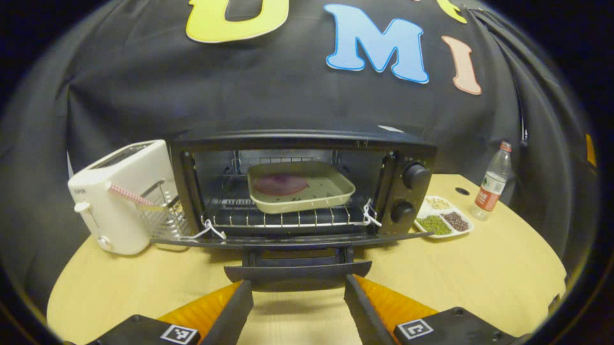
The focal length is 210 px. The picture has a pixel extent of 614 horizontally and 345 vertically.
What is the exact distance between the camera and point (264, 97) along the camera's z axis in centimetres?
52.2

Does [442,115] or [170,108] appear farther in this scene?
[442,115]

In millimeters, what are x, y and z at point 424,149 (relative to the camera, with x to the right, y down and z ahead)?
(143, -35, 219)

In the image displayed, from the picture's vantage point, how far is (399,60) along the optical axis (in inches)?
21.16

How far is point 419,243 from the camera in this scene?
1.005 feet

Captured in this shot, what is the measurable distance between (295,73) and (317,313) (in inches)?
23.54

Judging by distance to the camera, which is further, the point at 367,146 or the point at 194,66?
the point at 194,66

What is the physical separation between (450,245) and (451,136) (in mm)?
595

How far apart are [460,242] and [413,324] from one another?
357 millimetres

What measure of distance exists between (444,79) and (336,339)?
36.00 inches

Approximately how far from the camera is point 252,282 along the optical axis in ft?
0.440

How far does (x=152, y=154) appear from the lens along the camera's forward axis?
1.012 feet

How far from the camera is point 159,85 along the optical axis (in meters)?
0.429

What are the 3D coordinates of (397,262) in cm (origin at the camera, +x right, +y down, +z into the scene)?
(14.5, 15.4, 26.8)

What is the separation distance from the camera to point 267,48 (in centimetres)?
46.5

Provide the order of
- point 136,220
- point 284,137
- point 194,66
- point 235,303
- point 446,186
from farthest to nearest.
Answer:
point 446,186, point 194,66, point 136,220, point 284,137, point 235,303

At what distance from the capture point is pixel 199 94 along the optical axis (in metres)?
0.477

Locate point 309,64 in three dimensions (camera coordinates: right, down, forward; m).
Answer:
(0.014, -0.349, 0.506)

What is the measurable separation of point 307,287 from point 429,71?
81.9 cm

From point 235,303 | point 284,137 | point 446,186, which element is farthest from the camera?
point 446,186

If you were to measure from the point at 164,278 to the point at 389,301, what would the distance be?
301 millimetres

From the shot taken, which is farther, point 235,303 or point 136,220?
point 136,220

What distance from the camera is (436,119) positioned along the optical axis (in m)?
0.636
